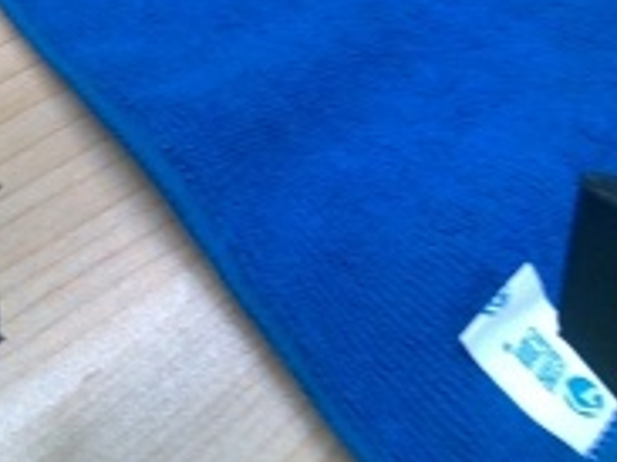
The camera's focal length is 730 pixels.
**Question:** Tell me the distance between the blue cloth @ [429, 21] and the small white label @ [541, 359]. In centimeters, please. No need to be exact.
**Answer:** Roughly 9 cm

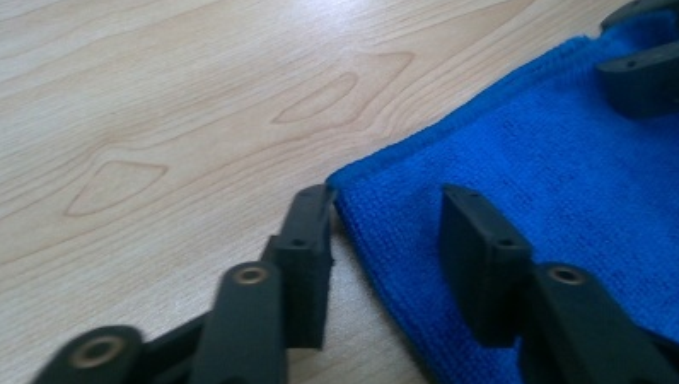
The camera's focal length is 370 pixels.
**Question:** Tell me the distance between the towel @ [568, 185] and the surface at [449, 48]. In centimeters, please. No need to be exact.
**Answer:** Roughly 7 cm

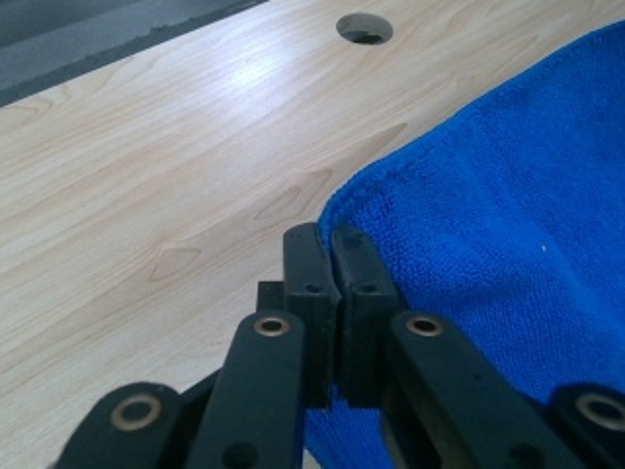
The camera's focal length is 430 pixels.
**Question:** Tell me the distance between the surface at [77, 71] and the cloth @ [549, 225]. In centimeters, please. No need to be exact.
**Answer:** Roughly 133 cm

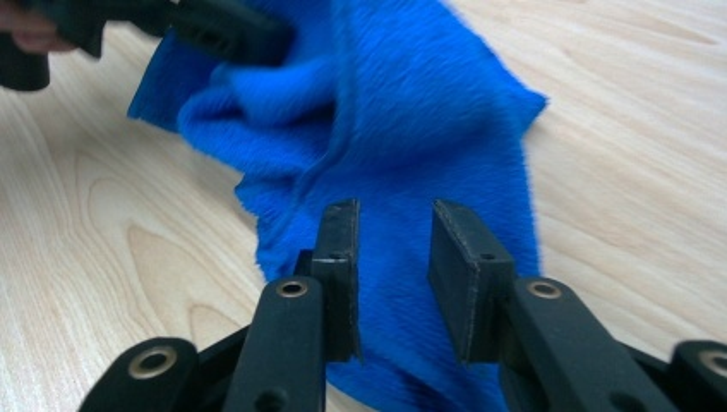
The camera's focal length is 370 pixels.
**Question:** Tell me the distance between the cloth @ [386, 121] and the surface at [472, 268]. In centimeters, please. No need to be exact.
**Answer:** Roughly 8 cm

